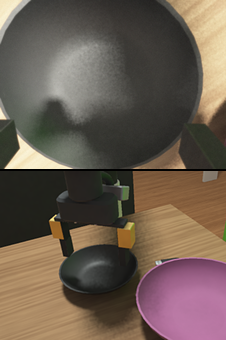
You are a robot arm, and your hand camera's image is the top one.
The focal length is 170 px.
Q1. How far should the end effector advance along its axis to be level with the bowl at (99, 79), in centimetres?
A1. Around 5.6 cm

